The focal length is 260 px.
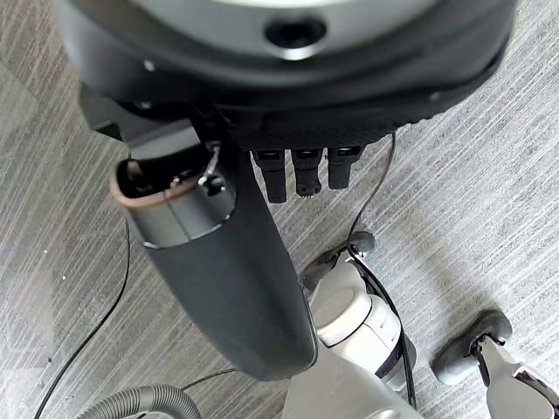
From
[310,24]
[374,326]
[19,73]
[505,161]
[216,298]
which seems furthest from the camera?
[19,73]

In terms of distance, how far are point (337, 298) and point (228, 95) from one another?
1.004 feet

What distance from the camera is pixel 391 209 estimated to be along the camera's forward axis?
0.583m

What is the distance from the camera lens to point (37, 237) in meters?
0.785

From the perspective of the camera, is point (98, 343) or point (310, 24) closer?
point (310, 24)

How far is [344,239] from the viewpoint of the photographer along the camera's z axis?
1.990 feet

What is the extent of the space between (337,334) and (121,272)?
0.675 metres

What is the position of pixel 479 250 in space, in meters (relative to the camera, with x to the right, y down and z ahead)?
(0.430, 0.065, 0.566)

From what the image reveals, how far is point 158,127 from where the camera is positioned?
0.188ft

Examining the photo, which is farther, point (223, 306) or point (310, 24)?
point (223, 306)

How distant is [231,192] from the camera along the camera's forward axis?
6.7 centimetres

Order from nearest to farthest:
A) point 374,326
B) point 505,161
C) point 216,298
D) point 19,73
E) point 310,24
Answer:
1. point 310,24
2. point 216,298
3. point 374,326
4. point 505,161
5. point 19,73

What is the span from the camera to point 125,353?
79.1cm

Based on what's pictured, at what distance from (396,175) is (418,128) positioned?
10.2cm

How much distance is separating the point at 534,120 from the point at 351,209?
386mm

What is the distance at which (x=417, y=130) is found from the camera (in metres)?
0.549

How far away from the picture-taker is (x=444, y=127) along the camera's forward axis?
21.28 inches

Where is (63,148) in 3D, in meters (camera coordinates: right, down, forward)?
(-0.576, -0.190, 0.708)

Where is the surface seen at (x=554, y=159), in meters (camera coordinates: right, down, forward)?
(0.547, -0.120, 0.518)

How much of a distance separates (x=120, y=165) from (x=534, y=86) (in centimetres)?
73.3

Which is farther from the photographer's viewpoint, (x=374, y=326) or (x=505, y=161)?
(x=505, y=161)

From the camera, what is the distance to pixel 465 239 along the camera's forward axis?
566 mm

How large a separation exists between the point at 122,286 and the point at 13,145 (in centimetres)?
50.6
